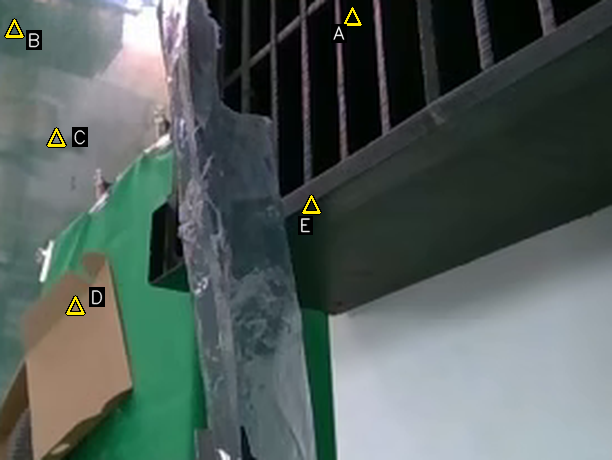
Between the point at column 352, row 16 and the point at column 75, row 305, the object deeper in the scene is the point at column 75, row 305.
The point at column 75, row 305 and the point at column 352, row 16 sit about 0.82 metres from each other.
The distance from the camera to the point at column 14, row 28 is 5.71 metres.
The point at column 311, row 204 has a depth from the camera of 0.50 metres.
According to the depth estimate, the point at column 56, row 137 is 4.35 metres from the camera.
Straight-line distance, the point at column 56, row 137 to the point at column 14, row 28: 1.78 metres.
